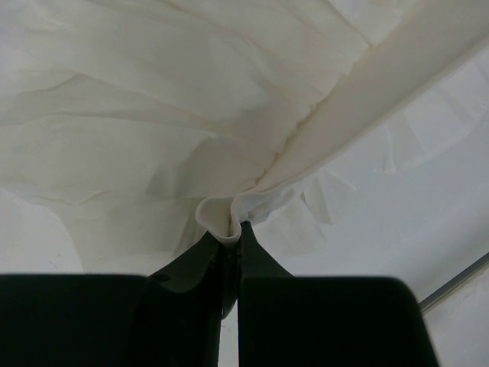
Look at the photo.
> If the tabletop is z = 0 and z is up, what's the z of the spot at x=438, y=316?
about 0.0 centimetres
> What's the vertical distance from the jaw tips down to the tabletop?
about 7.1 centimetres
